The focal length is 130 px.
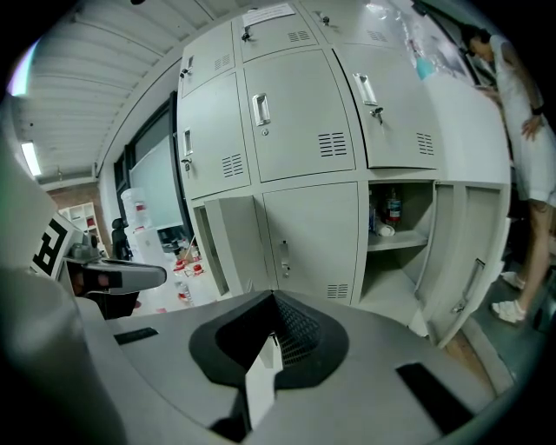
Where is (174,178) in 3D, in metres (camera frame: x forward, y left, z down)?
(1.227, 1.164, -0.544)

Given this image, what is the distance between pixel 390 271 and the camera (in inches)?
19.15

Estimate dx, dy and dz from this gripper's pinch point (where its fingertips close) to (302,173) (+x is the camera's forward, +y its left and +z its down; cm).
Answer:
(22.7, -7.8, -19.5)

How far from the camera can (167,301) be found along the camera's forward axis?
2.676 ft

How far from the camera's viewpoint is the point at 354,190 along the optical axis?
310mm

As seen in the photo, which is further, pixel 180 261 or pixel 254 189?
pixel 180 261

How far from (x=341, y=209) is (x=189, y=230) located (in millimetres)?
1568

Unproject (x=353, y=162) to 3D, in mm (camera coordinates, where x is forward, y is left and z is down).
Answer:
(292, -200, -167)

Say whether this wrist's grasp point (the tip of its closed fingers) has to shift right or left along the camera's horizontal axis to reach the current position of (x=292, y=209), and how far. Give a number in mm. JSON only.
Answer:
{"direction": "right", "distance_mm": 53}

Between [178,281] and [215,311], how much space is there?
1211 mm

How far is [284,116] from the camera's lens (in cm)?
30.0

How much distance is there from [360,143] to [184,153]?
1.893ft

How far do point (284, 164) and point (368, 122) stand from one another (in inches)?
9.86

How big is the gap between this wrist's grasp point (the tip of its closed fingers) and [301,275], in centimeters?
34.1

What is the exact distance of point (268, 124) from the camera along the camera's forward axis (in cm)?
31.6

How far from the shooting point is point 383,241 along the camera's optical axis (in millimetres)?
387

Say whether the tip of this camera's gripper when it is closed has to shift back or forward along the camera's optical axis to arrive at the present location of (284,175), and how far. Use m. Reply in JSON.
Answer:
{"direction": "forward", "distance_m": 0.240}

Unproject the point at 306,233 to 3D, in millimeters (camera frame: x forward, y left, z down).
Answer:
(375, -88, 21)

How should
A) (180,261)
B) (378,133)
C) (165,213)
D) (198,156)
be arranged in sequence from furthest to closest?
1. (165,213)
2. (180,261)
3. (198,156)
4. (378,133)

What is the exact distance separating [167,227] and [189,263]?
2.876 feet

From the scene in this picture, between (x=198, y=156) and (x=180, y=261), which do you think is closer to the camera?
(x=198, y=156)

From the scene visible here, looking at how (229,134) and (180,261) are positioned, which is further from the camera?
(180,261)

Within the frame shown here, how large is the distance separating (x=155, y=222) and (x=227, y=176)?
212.6 cm

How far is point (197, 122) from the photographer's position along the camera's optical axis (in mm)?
355

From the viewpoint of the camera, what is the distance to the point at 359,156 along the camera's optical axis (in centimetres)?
28.4

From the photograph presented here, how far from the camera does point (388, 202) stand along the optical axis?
482 mm

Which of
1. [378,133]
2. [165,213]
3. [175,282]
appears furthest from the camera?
[165,213]
